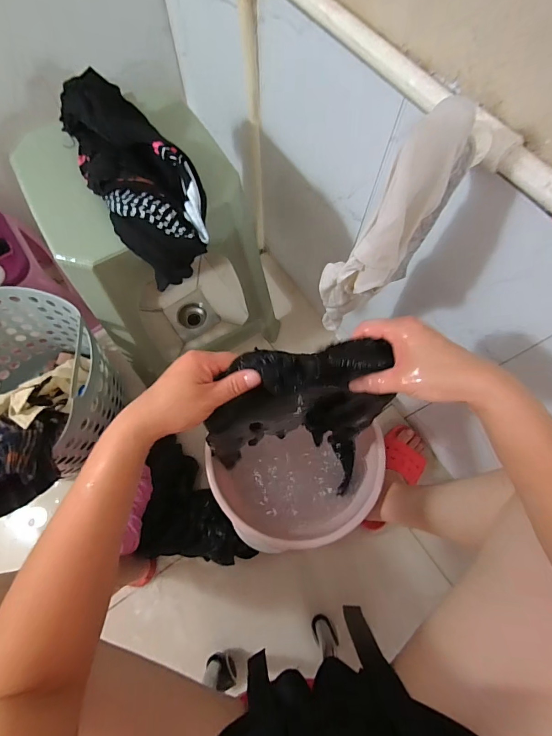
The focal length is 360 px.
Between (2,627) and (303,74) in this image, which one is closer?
(2,627)

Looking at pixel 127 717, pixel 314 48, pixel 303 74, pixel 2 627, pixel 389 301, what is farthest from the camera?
pixel 389 301

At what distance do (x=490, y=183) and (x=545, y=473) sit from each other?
11.44 inches

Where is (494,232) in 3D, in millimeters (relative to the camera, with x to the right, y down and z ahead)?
(248, -155, 421)

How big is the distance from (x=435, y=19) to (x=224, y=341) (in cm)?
67.8

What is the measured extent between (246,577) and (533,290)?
765 millimetres

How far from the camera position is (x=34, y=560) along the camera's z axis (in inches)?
11.42

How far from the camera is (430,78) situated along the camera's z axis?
0.366 meters

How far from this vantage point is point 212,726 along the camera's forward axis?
1.329 feet

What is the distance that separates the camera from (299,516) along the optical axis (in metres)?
0.776

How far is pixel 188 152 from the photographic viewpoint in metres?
0.515

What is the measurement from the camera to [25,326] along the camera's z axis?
810mm

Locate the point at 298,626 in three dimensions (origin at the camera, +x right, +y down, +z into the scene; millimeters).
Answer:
(45, 533, 772)

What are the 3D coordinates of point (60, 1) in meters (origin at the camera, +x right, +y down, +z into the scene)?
(-0.413, -0.700, 0.660)

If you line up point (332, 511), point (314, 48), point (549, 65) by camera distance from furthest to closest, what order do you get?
point (332, 511) → point (314, 48) → point (549, 65)

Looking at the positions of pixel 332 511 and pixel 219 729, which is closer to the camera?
pixel 219 729

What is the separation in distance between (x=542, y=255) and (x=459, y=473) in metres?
0.599

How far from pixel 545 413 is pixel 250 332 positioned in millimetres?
679

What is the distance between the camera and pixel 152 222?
44.1 centimetres

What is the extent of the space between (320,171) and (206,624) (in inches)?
36.86

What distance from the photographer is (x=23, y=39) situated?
670mm

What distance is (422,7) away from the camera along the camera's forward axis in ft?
1.161

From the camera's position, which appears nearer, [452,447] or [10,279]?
[10,279]
